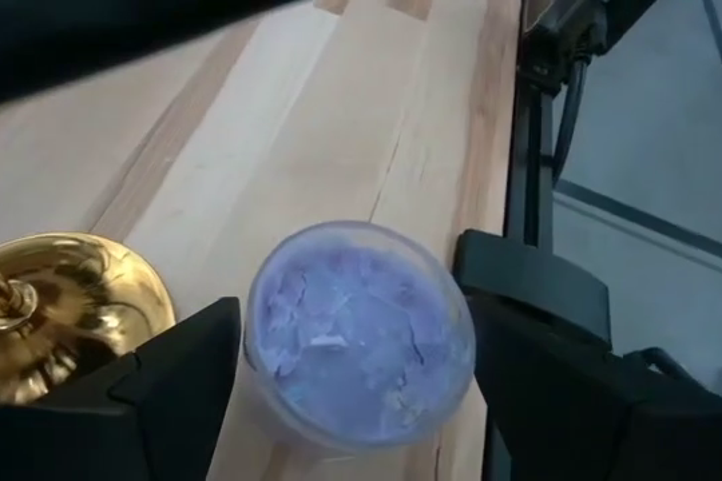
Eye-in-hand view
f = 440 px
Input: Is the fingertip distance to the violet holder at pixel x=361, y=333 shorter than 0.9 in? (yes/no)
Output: Yes
